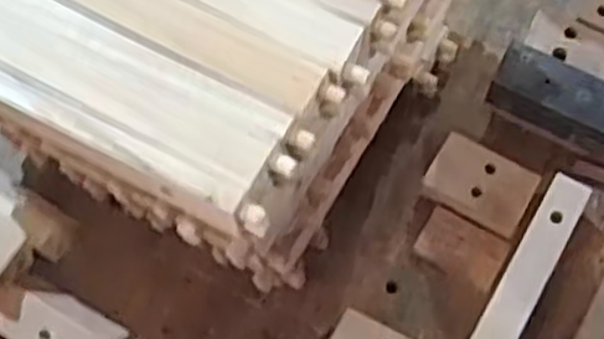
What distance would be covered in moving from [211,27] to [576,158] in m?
0.318

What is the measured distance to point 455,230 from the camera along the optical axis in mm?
664

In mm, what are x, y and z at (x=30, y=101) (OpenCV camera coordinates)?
(-151, -38, 516)

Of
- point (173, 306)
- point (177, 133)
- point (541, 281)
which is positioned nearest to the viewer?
point (177, 133)

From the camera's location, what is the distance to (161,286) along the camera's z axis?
68.1cm

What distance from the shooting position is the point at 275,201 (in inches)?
20.75

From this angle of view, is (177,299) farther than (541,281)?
Yes

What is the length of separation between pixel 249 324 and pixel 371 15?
0.263 meters

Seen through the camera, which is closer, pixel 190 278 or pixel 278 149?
pixel 278 149

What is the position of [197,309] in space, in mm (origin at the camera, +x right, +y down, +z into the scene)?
(-76, 103, 672)

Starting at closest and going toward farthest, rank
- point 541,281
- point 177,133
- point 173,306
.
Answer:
point 177,133 → point 541,281 → point 173,306

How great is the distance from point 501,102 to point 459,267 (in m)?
0.126

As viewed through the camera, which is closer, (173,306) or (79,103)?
(79,103)

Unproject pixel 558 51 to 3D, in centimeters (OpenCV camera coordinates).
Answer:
(19.0, -8.7, 65.0)

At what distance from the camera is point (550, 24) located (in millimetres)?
661

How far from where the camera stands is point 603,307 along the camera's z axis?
25.25 inches

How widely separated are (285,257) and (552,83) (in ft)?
0.769

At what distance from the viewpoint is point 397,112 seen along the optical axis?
706 mm

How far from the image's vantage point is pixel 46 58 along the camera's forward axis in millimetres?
524

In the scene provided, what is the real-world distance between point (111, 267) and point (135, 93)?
21.5 centimetres

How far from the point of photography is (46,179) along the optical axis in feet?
2.309

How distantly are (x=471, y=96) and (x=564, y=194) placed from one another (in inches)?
4.69

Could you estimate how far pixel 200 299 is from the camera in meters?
0.676
